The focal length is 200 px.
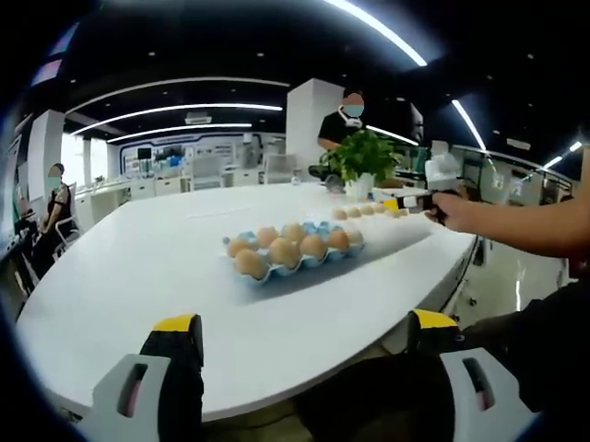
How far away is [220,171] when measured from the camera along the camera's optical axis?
256.5cm

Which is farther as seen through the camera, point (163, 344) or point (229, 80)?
point (229, 80)

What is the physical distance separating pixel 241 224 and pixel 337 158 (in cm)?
56.5

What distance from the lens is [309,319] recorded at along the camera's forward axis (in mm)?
222

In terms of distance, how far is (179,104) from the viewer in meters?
3.460

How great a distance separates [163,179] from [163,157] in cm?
328.4

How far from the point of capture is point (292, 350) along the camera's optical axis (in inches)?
6.90

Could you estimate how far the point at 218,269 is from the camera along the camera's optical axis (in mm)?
315

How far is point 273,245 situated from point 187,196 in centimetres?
83.8

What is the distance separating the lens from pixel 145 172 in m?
4.205

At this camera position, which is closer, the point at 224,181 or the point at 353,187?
the point at 353,187

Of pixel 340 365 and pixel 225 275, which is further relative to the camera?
pixel 225 275

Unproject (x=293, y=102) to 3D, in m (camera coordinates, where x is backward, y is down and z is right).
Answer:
(-3.557, -2.558, -0.178)

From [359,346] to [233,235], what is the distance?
0.380m

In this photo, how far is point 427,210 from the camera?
14.40 inches

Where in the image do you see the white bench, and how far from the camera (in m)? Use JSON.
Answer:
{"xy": [138, 267], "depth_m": 0.278}

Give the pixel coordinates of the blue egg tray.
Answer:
(300, 262)

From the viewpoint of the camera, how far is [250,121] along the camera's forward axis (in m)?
6.136

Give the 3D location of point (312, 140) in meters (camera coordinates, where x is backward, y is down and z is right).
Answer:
(-3.242, -1.481, 0.192)
